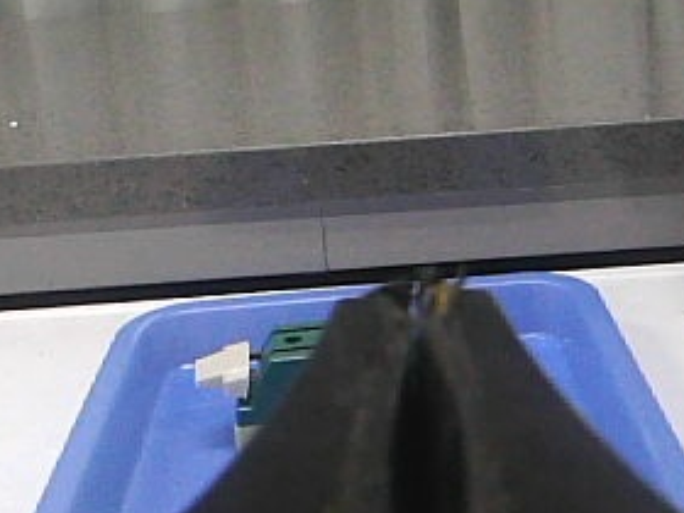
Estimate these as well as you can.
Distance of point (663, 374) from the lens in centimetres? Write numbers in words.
sixty-three centimetres

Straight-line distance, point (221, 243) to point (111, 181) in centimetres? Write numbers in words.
eight centimetres

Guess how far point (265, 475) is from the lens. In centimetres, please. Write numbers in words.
nine centimetres

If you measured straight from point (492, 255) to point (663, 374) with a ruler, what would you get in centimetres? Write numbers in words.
eighteen centimetres

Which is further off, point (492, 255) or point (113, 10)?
point (113, 10)

